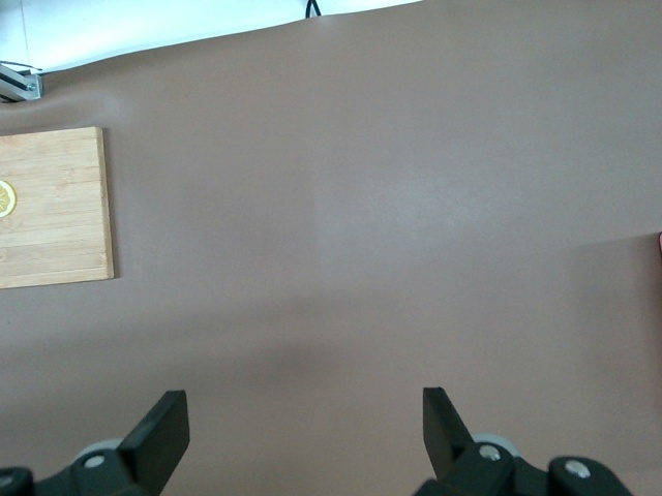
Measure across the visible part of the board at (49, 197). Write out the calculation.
Real span ≈ 23.6 cm
Endpoints: (44, 132), (57, 282)
Span in the image = √((57 − 44)² + (282 − 132)²) = 151 px
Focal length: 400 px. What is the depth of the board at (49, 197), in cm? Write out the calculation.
Depth = focal length × real span ÷ span in the image = 400 × 23.6 ÷ 151 = 62.5 cm
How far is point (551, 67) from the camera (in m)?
0.586
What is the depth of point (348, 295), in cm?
60.5
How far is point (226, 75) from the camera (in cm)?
61.8
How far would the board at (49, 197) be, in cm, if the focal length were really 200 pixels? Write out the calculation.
Depth = focal length × real span ÷ span in the image = 200 × 23.6 ÷ 151 = 31.3 cm
